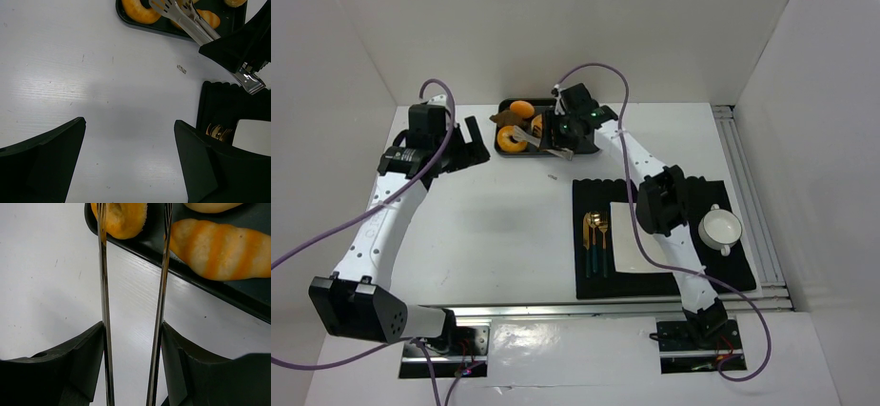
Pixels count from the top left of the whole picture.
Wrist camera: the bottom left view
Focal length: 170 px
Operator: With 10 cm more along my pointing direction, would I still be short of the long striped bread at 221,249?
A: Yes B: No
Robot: B
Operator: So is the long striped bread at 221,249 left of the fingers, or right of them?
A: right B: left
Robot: A
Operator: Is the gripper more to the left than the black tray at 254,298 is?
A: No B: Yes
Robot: B
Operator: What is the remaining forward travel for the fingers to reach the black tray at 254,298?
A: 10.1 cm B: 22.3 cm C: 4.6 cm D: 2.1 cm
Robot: C
